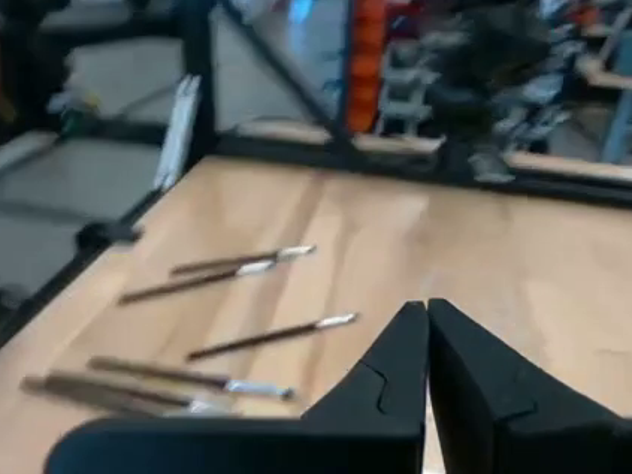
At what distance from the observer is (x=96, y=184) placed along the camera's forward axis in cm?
66.4

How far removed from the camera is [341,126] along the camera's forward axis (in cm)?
70.1

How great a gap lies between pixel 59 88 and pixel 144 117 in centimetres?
12.3

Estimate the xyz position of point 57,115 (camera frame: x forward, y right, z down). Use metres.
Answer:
(0.791, -0.395, -0.187)

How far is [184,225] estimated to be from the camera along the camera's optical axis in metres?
0.554

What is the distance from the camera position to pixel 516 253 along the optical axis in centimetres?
52.6

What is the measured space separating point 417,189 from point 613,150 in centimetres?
221.0

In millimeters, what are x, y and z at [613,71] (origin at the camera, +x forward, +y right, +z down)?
(1878, 1246, -698)

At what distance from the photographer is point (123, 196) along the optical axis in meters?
0.636

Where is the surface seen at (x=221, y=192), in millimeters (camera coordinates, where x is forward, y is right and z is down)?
(626, -116, -57)

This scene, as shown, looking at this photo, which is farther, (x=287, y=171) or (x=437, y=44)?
(x=287, y=171)

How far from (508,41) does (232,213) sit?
0.352 metres

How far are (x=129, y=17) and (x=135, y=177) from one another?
1.054 ft

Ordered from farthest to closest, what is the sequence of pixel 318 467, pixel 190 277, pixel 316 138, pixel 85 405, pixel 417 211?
pixel 316 138 → pixel 417 211 → pixel 190 277 → pixel 85 405 → pixel 318 467

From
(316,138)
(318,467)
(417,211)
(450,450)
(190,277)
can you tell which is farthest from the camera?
(316,138)

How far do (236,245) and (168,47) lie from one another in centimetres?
51.9

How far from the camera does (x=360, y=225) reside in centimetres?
56.7

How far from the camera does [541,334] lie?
16.17 inches

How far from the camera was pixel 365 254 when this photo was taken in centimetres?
51.4

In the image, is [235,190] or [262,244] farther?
[235,190]

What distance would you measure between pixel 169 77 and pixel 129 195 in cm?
32.8

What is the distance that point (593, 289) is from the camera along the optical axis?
0.471 meters
